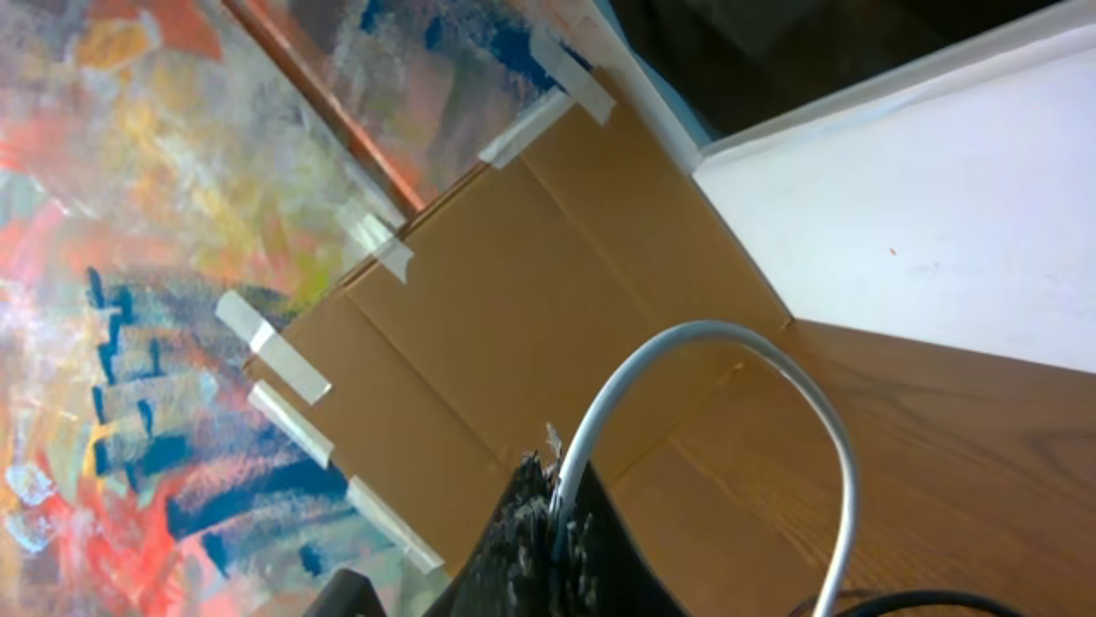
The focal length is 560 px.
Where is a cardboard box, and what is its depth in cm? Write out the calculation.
Location: (576, 249)
Edge pixels: (339, 465), (702, 198)
Size in pixels = √((702 - 339)² + (465 - 198)²) = 451 px
Physical size ≈ 81.0 cm
Depth = focal length · physical size / size in pixels = 560 · 81.0 / 451 = 100.6 cm
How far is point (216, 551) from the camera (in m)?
0.945
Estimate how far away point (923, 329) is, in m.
0.773
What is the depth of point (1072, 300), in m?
0.544
